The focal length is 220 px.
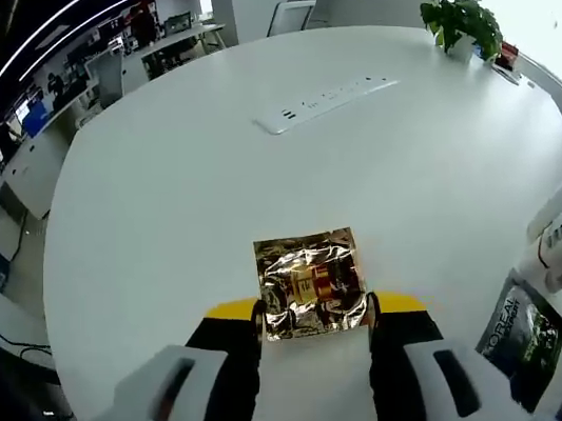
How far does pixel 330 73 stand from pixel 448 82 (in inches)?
11.94

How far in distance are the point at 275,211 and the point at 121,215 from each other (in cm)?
20.2

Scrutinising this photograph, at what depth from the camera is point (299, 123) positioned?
0.929 feet

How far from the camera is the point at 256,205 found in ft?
0.700

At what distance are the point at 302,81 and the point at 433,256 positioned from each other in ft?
1.200

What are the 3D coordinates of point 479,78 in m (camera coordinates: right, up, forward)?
(0.625, 0.415, 0.395)

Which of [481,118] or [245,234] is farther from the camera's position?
[481,118]

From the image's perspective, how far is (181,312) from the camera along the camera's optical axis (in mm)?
161

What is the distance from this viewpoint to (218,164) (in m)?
0.256

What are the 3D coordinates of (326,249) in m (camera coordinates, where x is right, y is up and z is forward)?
(0.026, -0.024, 0.128)

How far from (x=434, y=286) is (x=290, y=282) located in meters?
0.122

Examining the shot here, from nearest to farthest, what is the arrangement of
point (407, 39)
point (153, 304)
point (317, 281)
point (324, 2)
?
point (317, 281)
point (153, 304)
point (407, 39)
point (324, 2)

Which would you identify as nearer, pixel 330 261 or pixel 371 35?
pixel 330 261

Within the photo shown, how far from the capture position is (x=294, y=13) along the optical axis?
73.9cm

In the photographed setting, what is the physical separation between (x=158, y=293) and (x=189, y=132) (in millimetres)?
241

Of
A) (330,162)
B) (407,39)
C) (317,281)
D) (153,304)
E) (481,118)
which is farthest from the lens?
(407,39)

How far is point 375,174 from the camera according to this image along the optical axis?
0.712 ft

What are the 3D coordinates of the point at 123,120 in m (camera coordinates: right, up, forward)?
(-0.388, 0.204, 0.407)

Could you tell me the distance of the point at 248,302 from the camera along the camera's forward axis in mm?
100

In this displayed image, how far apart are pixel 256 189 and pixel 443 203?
19.5 centimetres

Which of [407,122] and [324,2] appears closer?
[407,122]

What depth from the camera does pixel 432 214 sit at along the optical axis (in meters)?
0.180

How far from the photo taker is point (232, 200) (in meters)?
0.221
